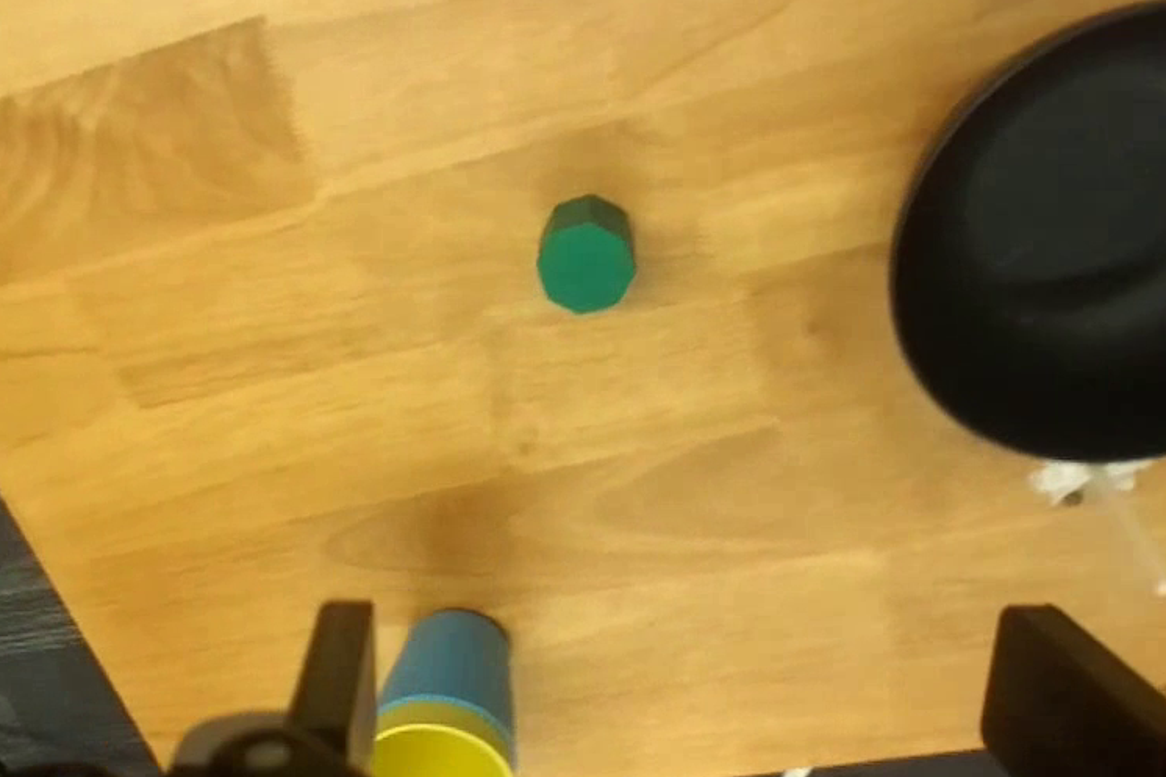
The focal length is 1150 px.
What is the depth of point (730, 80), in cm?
45.5
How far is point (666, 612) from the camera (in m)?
0.601
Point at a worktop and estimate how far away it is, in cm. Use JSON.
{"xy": [332, 410], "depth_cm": 56.3}
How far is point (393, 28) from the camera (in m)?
0.461
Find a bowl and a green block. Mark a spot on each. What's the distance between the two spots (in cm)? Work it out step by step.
Bowl: at (1163, 239), depth ≈ 46.3 cm
Green block: at (583, 260), depth ≈ 45.9 cm
Difference across the image ≈ 23.4 cm
Depth difference = 46.3 − 45.9 = 0.4 cm
Straight-line distance = √(difference across the image² + depth difference²) = √(23.4² + 0.4²) = 23.4 cm
